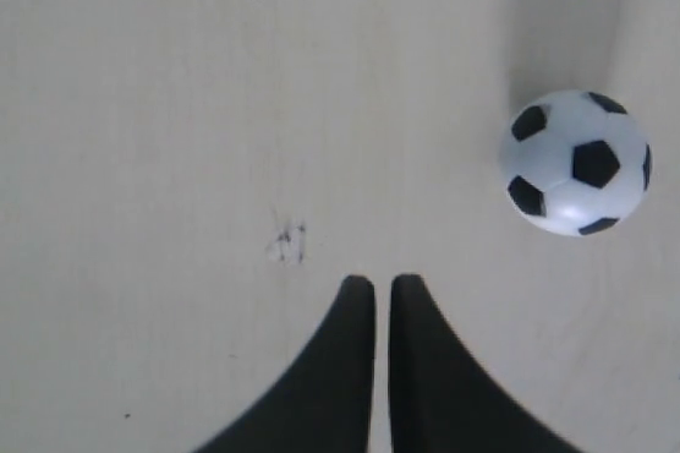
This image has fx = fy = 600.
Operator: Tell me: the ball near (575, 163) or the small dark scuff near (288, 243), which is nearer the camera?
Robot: ball
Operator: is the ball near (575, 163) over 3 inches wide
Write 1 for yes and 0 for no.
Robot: 0
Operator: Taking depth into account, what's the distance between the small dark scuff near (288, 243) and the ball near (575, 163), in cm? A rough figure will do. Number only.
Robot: 8
